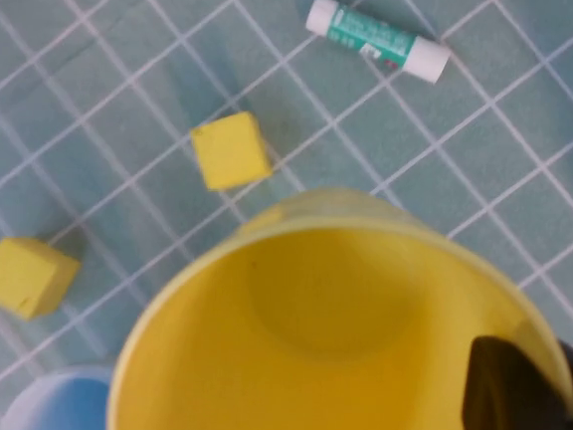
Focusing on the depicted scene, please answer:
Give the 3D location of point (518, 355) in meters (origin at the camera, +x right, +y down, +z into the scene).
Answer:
(0.039, 0.024, 0.104)

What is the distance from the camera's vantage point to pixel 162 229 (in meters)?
0.38

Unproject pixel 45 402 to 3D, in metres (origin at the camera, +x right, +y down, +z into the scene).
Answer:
(-0.114, 0.089, 0.284)

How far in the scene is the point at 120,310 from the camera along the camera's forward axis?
37.6cm

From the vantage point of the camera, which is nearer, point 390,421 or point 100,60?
point 390,421

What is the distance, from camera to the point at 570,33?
1.256 ft

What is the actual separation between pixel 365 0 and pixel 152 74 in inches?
5.71

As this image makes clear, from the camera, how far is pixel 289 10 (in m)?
0.39

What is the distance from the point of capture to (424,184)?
384 millimetres

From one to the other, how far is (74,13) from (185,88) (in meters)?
0.09

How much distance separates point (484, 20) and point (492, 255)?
0.487ft

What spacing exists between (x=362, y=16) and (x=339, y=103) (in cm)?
5.4

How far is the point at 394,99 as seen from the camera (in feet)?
1.27

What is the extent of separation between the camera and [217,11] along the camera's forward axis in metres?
0.39

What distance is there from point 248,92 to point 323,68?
0.05 metres

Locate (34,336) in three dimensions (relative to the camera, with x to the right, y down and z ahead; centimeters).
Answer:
(-15.6, 7.5, 37.1)

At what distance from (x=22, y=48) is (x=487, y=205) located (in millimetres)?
318

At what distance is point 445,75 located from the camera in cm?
38.5

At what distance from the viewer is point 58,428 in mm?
291

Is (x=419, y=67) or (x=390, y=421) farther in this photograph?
(x=419, y=67)

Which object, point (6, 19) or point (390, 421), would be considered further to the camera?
point (6, 19)
